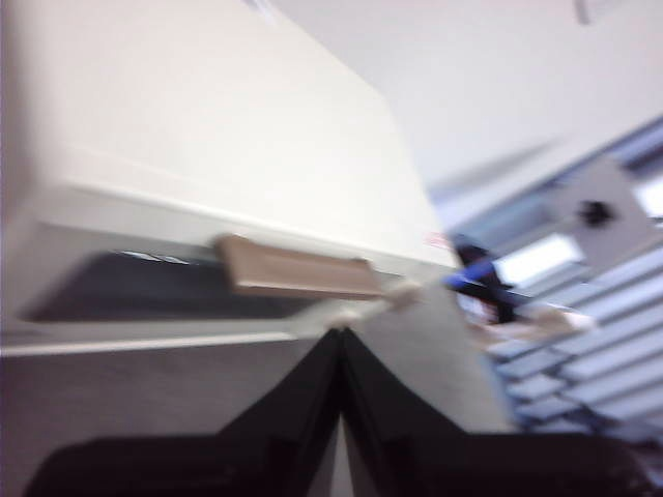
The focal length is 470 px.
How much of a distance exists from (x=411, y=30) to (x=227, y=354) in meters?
0.547

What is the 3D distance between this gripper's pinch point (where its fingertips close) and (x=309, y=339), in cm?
44.6

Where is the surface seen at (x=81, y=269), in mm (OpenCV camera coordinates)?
(-116, 9, 213)

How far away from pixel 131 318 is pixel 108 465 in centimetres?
26.0

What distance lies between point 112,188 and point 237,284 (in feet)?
0.236

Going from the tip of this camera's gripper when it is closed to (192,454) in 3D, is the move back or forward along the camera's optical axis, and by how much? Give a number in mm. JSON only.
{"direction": "back", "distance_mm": 68}

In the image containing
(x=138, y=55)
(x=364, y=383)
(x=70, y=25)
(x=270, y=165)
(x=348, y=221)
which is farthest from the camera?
(x=348, y=221)

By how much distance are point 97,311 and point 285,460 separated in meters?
0.236

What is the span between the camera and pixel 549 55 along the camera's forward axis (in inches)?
36.29

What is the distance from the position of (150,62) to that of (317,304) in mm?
255

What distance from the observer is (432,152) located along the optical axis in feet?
3.561

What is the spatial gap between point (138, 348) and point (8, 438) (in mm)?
110

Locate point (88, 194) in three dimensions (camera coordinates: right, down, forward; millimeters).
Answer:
(-88, -19, 166)

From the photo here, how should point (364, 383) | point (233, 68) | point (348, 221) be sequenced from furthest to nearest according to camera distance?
1. point (348, 221)
2. point (233, 68)
3. point (364, 383)

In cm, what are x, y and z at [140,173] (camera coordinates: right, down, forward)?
(-7.6, -2.9, 18.0)

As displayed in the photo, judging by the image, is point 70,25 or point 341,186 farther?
point 341,186

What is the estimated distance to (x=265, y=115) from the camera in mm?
290

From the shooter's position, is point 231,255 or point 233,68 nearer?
point 231,255

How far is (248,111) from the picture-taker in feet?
0.898

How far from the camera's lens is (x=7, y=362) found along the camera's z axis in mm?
301

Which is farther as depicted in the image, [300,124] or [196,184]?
[300,124]

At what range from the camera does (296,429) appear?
0.079 metres

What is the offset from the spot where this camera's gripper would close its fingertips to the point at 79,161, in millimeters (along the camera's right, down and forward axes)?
(-89, -60, 38)

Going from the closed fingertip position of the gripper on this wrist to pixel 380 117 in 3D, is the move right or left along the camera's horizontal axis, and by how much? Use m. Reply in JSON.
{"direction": "right", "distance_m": 0.043}

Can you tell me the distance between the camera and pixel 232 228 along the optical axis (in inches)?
8.81

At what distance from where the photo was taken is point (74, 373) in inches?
13.03

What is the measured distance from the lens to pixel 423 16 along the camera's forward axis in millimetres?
694
